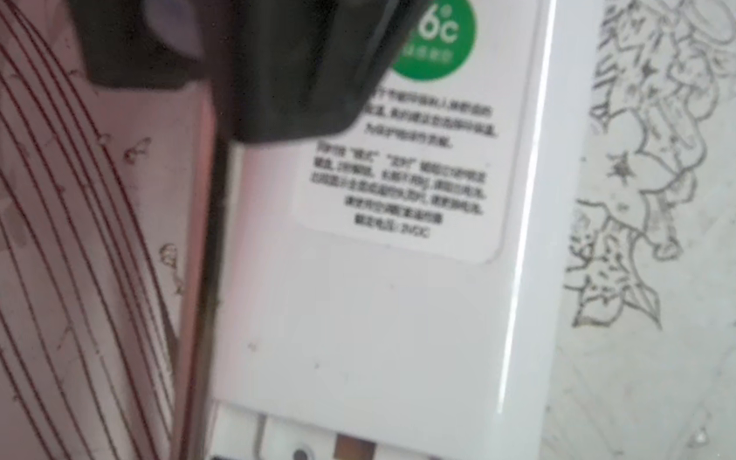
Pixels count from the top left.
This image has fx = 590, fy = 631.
How far from the camera would you say point (582,446) is (centimetres)? Digits only.
10.2
Guess how far the white remote control at (396,291) is from the lens. I need it in centimetres. Digits only.
8.8
What's the range from the camera to point (680,88) (centimetres)? Digits only.
10.9
Would point (619,164) be more than 5 cm from the camera in this shot? Answer yes or no.
Yes.
Looking at this photo, what's the depth of point (606,396) (centimetres)? Digits only.
10.3
From where this photo was taken, how far away is point (622,415) (centimetres)? Digits only.
10.2
Need depth of point (108,432) from the camera. I need it in centimetres. Digits only.
10.7
How far would I have to move to get from point (619,164) to point (108,432) in a straight line (centimetres)? Digits only.
10.3
